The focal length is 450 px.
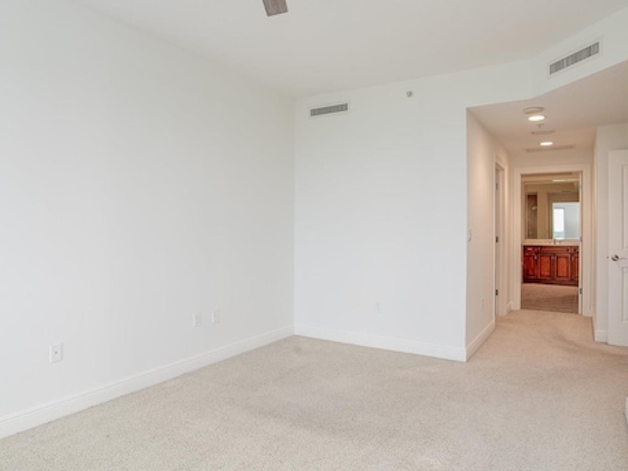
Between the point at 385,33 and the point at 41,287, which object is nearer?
the point at 41,287

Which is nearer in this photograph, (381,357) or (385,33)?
(385,33)

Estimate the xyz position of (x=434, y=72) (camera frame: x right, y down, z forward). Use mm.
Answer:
(1124, -1524, 4165)

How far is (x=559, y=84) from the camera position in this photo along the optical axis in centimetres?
349

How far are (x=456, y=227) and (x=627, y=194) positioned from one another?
2.01 metres

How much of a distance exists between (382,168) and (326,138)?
77 cm

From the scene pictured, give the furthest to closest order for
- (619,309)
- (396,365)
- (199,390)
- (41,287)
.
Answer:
(619,309) > (396,365) > (199,390) > (41,287)

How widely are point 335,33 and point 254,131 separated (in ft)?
4.81

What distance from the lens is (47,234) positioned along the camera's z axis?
9.07ft

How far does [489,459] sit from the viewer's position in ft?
7.79

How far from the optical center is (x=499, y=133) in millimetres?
5186

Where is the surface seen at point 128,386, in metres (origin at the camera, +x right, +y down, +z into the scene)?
(-1.36, 1.11, 3.26)

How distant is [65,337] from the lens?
2875mm

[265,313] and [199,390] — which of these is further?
[265,313]

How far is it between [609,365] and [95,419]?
413 cm

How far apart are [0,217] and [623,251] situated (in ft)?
18.0

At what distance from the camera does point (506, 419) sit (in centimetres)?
287

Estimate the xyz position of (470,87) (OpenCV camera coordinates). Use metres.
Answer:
(1.42, -1.35, 4.08)

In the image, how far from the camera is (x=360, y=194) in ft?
15.4

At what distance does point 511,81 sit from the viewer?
3884 mm

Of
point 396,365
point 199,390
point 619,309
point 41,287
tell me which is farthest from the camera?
point 619,309

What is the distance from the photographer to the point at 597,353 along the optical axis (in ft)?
14.3

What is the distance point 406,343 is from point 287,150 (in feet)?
7.95
